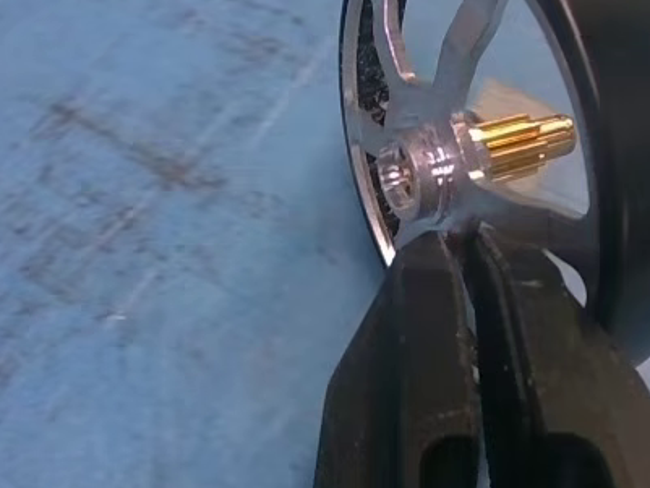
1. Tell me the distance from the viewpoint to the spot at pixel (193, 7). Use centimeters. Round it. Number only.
19
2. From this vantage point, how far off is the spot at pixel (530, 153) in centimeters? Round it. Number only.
11
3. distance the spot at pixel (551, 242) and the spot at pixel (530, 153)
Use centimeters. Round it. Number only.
3
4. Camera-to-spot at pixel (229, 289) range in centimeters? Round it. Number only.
15
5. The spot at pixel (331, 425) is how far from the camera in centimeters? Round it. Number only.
7
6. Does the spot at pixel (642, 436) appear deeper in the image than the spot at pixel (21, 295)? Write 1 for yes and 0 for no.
0
